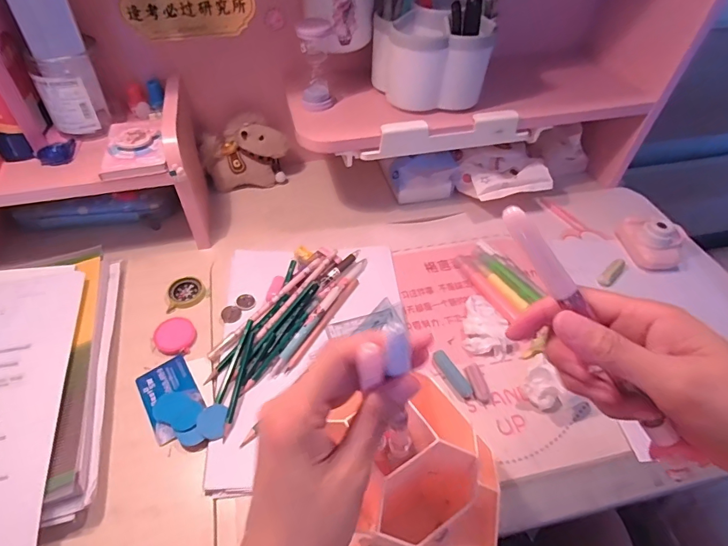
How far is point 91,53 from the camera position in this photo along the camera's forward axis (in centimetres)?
48.9

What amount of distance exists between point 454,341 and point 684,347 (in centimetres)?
29.1

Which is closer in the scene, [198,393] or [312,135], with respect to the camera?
[198,393]

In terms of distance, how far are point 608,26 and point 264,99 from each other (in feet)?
1.71

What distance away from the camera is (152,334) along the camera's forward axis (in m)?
0.48

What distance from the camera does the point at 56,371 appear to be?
0.39m

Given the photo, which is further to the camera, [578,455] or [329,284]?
[329,284]

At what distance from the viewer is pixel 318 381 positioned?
0.656 feet

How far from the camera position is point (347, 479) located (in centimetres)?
19.7

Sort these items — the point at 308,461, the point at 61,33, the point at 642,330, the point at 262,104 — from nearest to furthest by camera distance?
the point at 308,461
the point at 642,330
the point at 61,33
the point at 262,104

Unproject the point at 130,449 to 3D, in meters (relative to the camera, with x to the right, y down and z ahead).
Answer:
(-0.225, 0.171, 0.394)

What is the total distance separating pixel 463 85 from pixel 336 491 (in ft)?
1.64

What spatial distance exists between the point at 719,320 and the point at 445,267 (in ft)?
1.12

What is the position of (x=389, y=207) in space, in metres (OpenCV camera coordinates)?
(0.036, -0.099, 0.646)

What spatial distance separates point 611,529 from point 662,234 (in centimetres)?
40.9

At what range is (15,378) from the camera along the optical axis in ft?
1.24

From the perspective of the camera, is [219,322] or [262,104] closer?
[219,322]

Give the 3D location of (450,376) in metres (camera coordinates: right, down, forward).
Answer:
(0.090, 0.110, 0.459)

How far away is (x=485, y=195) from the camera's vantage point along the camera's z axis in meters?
0.61

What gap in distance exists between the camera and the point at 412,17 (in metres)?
0.51

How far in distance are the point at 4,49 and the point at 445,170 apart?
0.56 m

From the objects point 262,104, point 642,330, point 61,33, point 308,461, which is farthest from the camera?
point 262,104

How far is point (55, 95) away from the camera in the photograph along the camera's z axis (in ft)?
1.56
